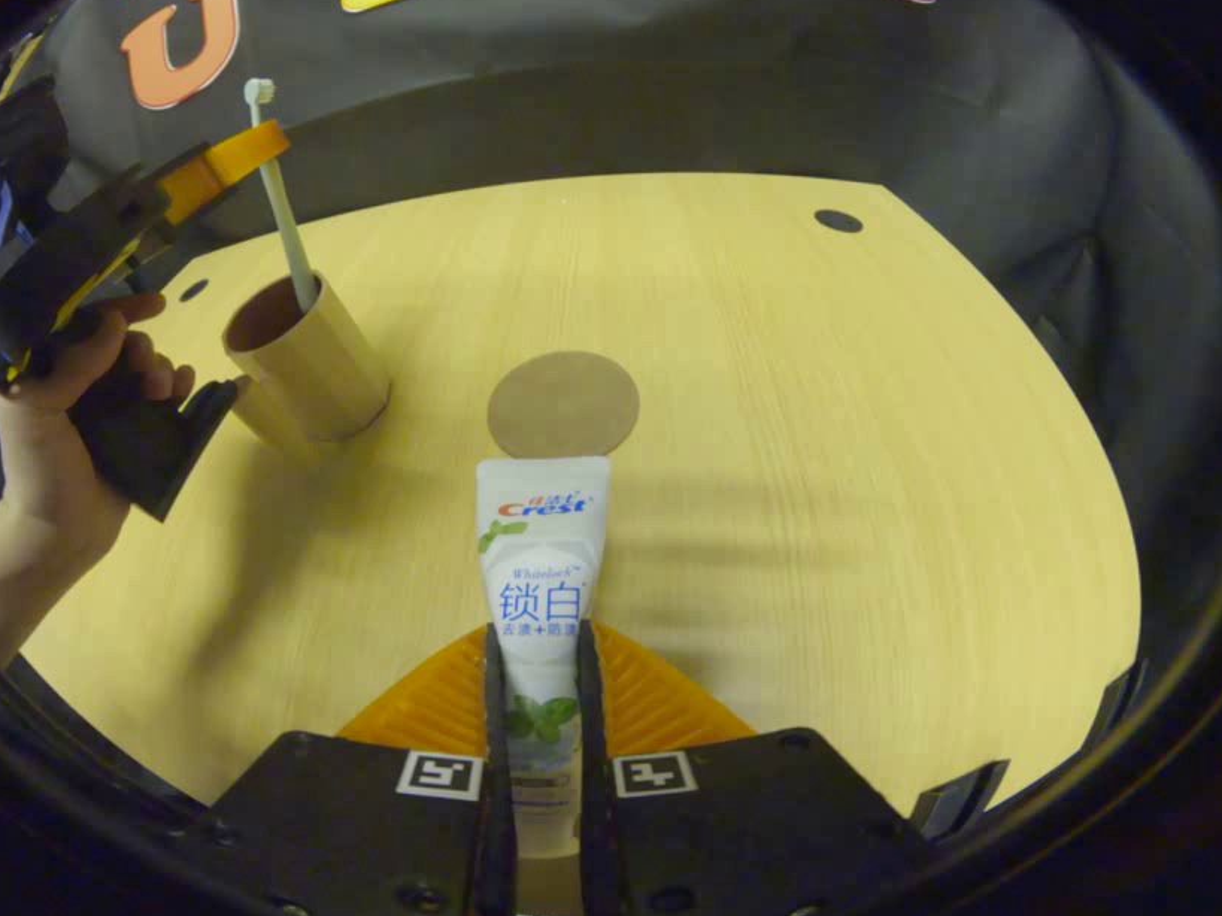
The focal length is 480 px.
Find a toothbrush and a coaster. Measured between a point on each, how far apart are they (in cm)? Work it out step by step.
Toothbrush: at (297, 260), depth ≈ 23.8 cm
Coaster: at (563, 409), depth ≈ 30.2 cm
Offset across the image ≈ 18.4 cm
Depth offset = 30.2 - 23.8 = 6.4 cm
Straight-line distance = √(offset across the image² + depth offset²) = √(18.4² + 6.4²) = 19.5 cm
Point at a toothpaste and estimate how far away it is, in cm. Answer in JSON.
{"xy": [542, 494], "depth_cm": 16.6}
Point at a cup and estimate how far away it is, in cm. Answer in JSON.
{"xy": [303, 352], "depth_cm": 25.4}
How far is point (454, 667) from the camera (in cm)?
11.2
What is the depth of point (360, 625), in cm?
22.9
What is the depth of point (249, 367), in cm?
24.2
